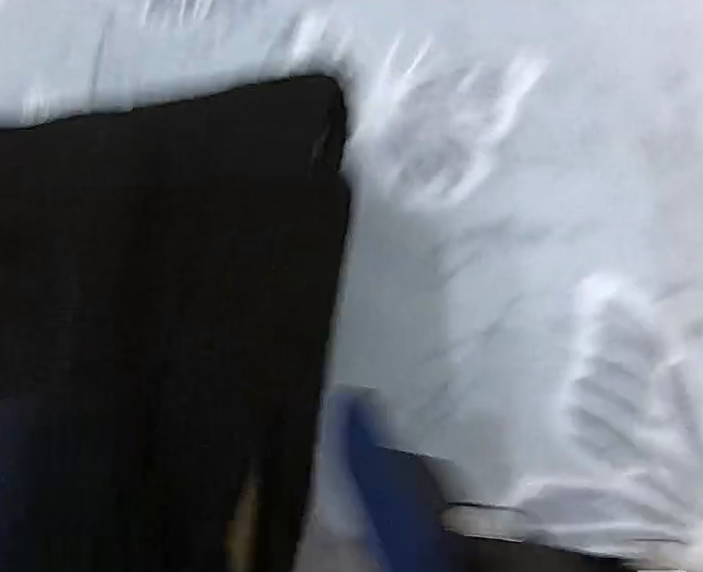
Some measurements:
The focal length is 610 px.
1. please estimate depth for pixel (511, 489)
About 174 millimeters.
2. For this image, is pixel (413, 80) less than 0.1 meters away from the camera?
No.
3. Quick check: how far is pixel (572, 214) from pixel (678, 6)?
About 130 millimeters.
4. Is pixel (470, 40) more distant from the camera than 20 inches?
No.
